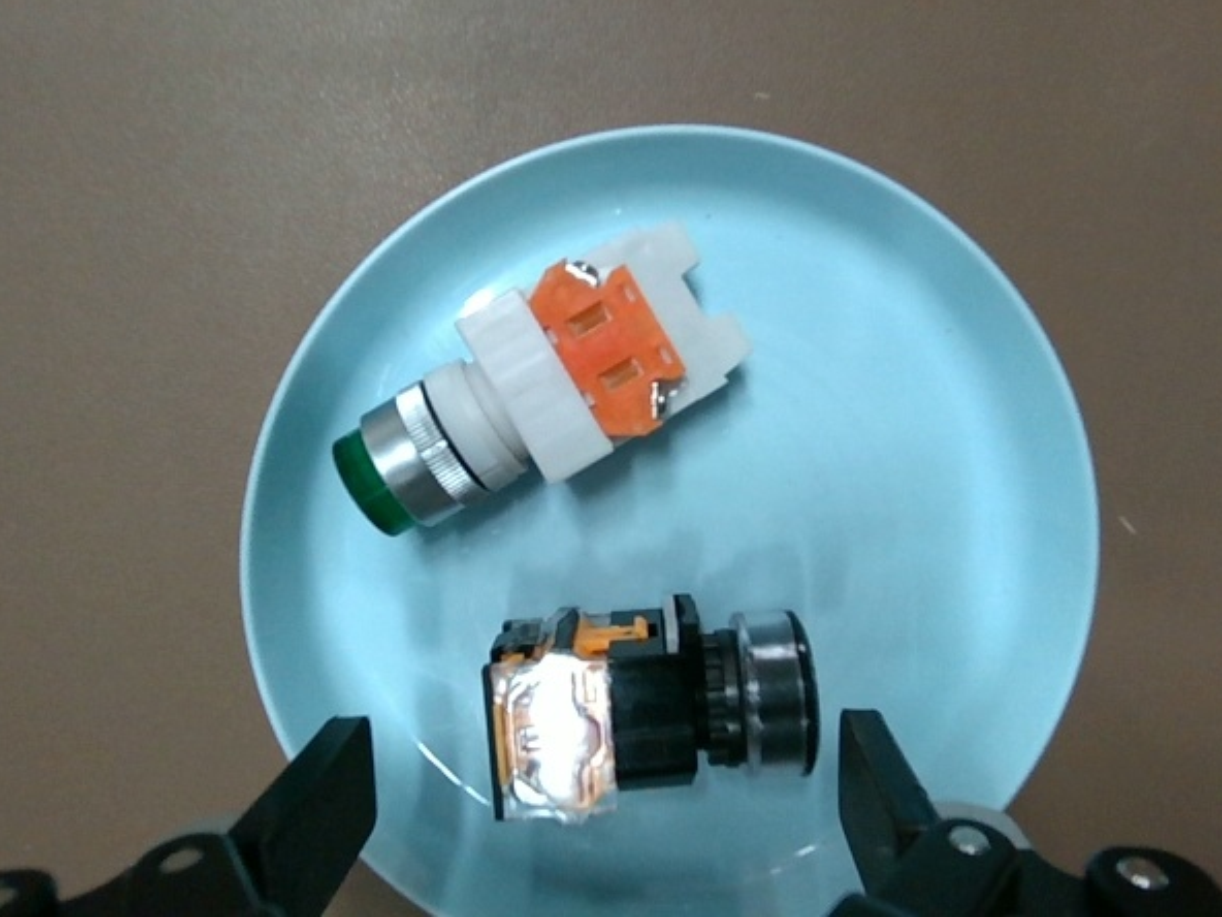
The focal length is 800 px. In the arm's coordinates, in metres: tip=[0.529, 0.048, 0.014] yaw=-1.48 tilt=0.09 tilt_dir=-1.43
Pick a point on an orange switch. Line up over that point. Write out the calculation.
Orange switch: at (645, 711)
Going straight down, the gripper lands at: (612, 732)
Gap right in the image ≈ 0.006 m
Gap up in the image ≈ 0.008 m
Image right, in the arm's axes = (cos(yaw), sin(yaw)) = (cos(-1.48), sin(-1.48)) = (0.091, -0.996)
Image up, in the arm's axes = (-sin(yaw), cos(yaw)) = (0.996, 0.091)
Move = gap right × image right + gap up × image up = 0.006 × (0.091, -0.996) + 0.008 × (0.996, 0.091) = (0.009, -0.005) m
New position = tip + move = (0.529, 0.048) + (0.009, -0.005) = (0.538, 0.043) m
Length of the move = √(0.009² + (-0.005)²) = 0.010 m
Lined up to begin with (within 0.02 m)? 0.010 < 0.02, so yes
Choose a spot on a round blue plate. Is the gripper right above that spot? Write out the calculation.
Round blue plate: at (962, 401)
Going straight down, the gripper lands at: (612, 732)
Gap right in the image ≈ 0.084 m
Gap up in the image ≈ 0.066 m
Image right, in the arm's axes = (cos(yaw), sin(yaw)) = (cos(-1.48), sin(-1.48)) = (0.091, -0.996)
Image up, in the arm's axes = (-sin(yaw), cos(yaw)) = (0.996, 0.091)
Move = gap right × image right + gap up × image up = 0.084 × (0.091, -0.996) + 0.066 × (0.996, 0.091) = (0.073, -0.078) m
New position = tip + move = (0.529, 0.048) + (0.073, -0.078) = (0.602, -0.030) m
Length of the move = √(0.073² + (-0.078)²) = 0.107 m
Lined up (within 0.02 m)? 0.107 ≥ 0.02, so no
